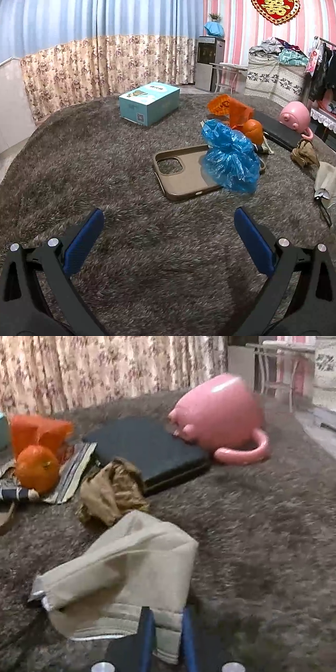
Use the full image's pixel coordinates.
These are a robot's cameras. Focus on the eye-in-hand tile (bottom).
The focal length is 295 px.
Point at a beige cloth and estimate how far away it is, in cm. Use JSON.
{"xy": [127, 563], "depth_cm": 13.7}
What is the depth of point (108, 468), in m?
0.189
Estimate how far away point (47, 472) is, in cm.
24.4
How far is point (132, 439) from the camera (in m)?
0.291
